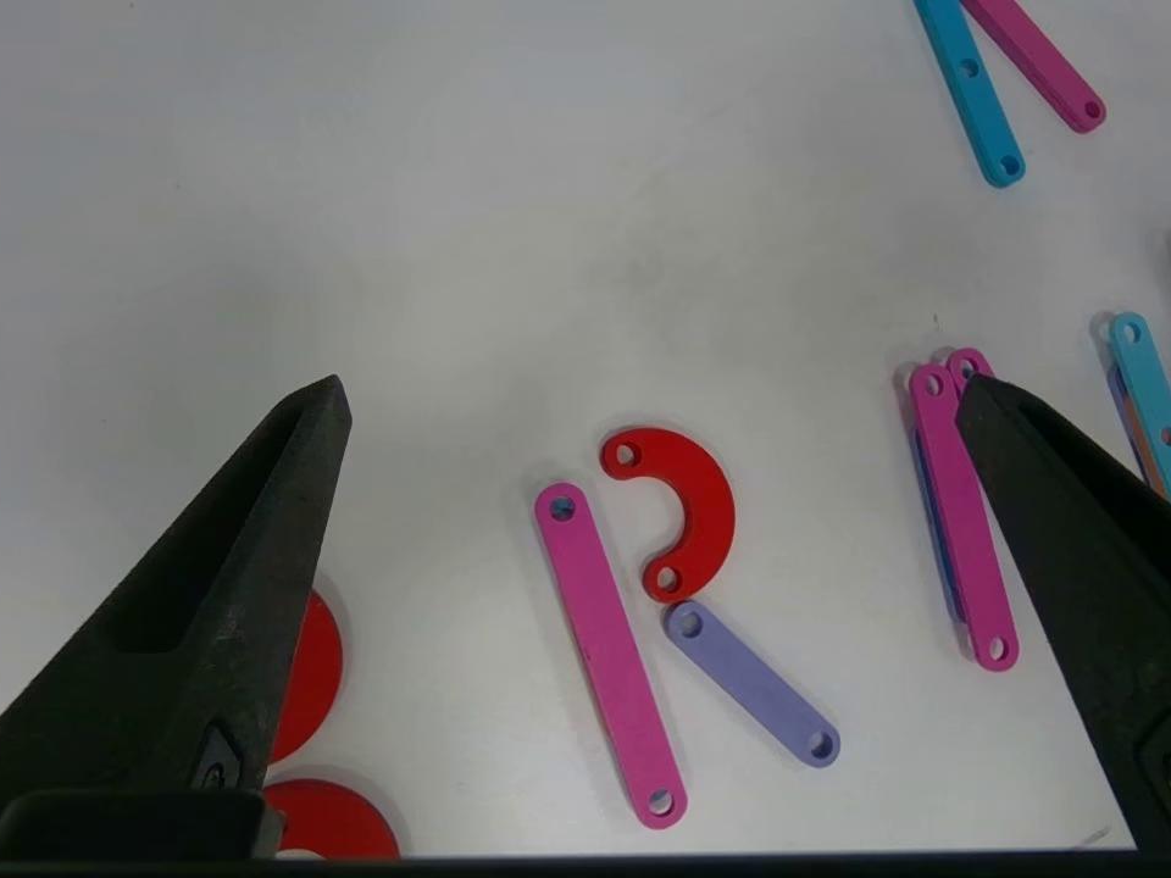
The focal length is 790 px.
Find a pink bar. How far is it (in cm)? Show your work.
Location: (582, 568)
Opposite edges: (553, 484), (666, 827)
Size in pixels = √((666 − 553)² + (827 − 484)²) = 361 px
Physical size ≈ 13.2 cm
Distance from the camera = focal length × physical size ÷ size in pixels = 790 × 13.2 ÷ 361 = 28.9 cm
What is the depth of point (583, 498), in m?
0.295
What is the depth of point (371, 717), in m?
0.278
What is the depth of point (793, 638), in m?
0.315
